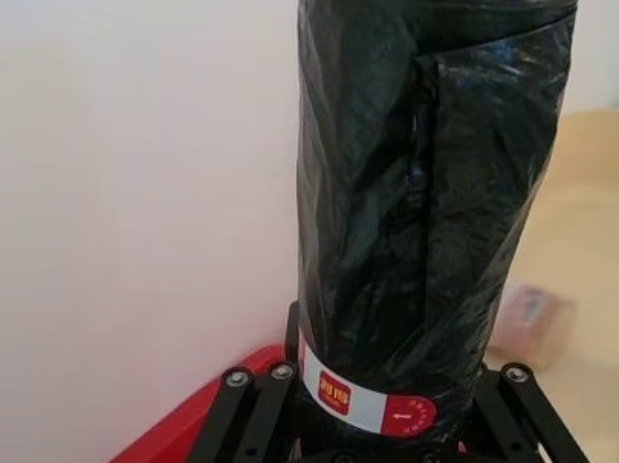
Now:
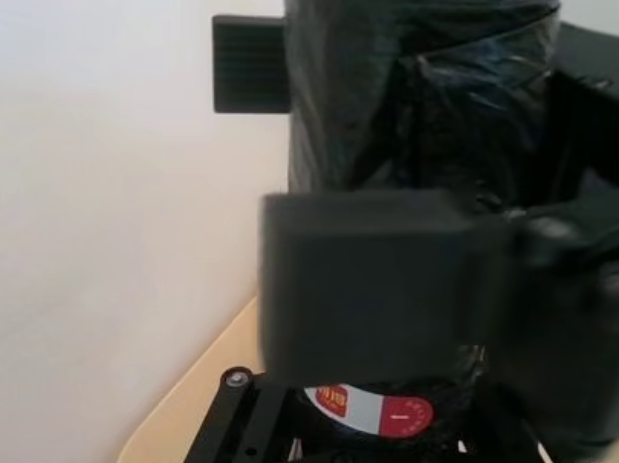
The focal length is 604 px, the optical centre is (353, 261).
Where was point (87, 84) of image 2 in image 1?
hidden
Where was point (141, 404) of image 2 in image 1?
hidden
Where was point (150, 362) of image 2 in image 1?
hidden
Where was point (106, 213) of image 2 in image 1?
hidden
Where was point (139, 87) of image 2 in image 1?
hidden
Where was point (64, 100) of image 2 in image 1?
hidden
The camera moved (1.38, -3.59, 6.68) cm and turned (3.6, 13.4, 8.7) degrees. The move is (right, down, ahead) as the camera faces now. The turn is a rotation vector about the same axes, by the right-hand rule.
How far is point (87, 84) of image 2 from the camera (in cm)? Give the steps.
Same point in image 1: hidden, so can't triangulate
Depth ≈ 23.2 cm
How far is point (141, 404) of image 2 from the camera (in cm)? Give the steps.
Same point in image 1: hidden, so can't triangulate
Depth ≈ 30.7 cm
